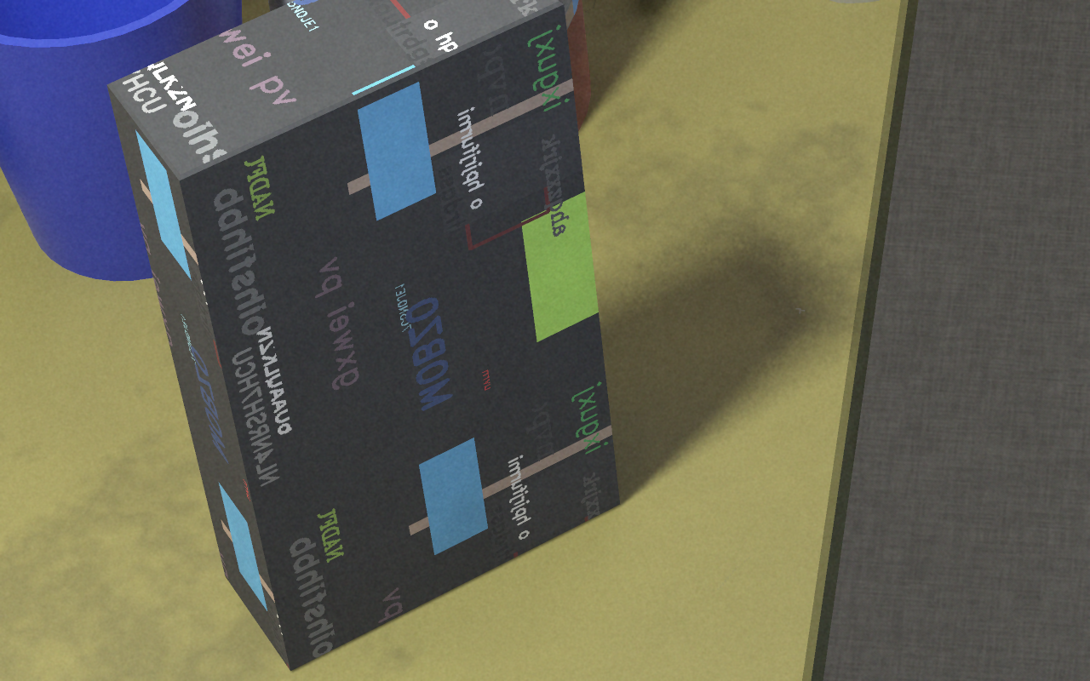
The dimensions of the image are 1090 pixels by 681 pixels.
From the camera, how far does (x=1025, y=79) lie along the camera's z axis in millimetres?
2117

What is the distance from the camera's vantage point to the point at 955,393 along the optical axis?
196.0 cm

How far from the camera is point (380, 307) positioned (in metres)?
0.862

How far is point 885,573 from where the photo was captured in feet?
6.174

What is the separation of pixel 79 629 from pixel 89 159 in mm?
129

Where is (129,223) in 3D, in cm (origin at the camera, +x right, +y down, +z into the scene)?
(-11.4, -3.2, 100.9)

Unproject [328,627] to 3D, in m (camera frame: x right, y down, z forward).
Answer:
(-0.055, 0.073, 0.928)

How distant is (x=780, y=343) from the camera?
99.3 cm

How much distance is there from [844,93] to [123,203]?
21.1 centimetres

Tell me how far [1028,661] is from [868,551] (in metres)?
0.108

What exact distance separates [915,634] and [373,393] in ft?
3.311

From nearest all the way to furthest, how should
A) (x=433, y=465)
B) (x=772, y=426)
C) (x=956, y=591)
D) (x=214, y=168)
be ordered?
1. (x=214, y=168)
2. (x=433, y=465)
3. (x=772, y=426)
4. (x=956, y=591)

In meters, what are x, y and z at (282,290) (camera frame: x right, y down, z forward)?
(-0.060, -0.011, 0.841)

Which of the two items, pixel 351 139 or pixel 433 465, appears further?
pixel 433 465

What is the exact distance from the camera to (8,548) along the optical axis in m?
0.968

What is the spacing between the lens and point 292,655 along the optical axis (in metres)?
0.927

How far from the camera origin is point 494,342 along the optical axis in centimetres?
89.1

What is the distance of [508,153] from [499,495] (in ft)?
0.374

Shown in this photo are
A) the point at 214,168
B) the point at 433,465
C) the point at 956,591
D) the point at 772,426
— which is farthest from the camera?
the point at 956,591

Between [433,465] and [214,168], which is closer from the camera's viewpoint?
[214,168]

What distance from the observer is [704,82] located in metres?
1.065

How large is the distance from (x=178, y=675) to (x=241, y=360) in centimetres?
12.0

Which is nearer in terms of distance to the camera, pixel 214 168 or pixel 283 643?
pixel 214 168
